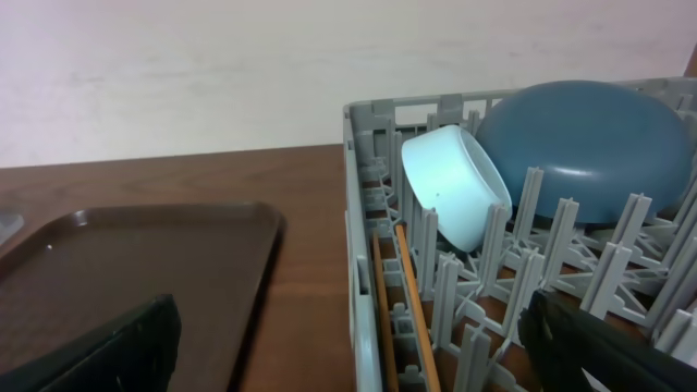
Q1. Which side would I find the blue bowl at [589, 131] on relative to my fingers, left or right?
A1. Right.

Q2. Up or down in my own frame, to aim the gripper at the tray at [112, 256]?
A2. Down.

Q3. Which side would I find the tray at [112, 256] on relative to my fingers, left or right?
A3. Left.

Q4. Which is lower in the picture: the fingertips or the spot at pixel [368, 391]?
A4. The spot at pixel [368, 391].

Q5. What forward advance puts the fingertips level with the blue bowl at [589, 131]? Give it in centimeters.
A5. 26.2cm.

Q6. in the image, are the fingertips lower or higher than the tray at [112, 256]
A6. Lower.

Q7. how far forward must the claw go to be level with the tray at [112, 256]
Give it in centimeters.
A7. 25.7cm.

